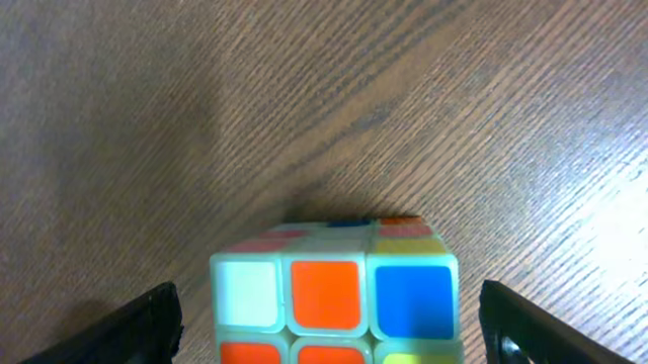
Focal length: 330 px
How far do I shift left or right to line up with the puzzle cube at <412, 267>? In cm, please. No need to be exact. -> right 2 centimetres
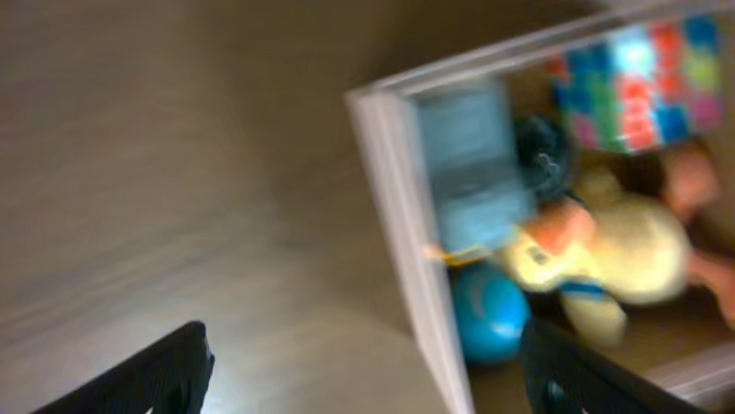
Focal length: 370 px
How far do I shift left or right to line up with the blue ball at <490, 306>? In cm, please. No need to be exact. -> right 7 centimetres
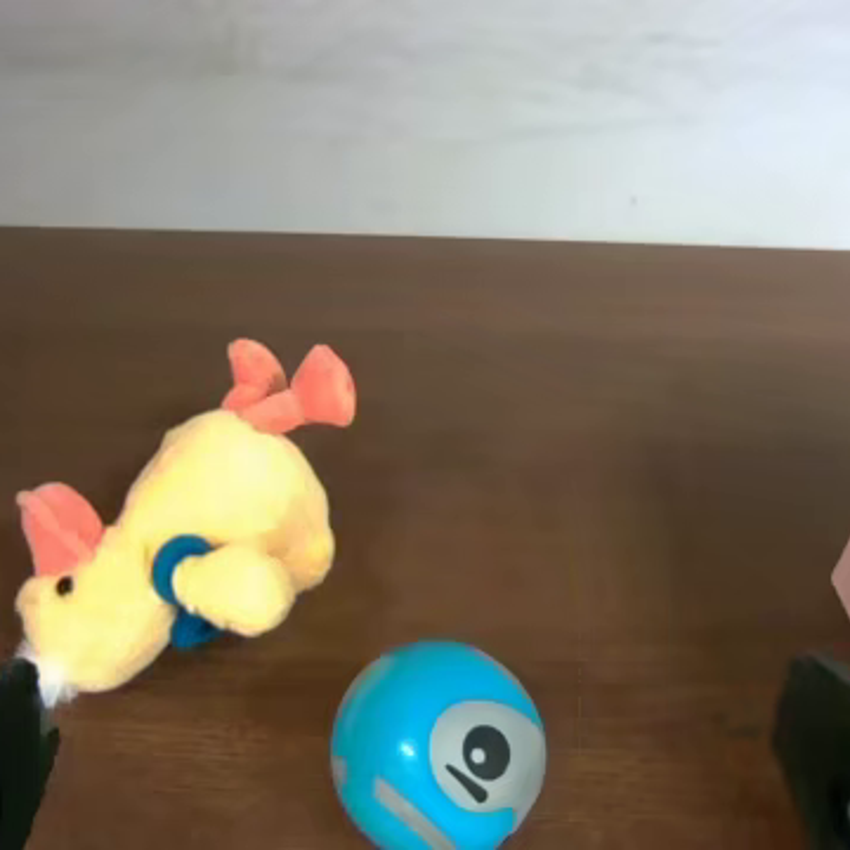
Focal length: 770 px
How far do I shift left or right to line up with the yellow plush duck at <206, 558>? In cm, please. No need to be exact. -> left 7 centimetres
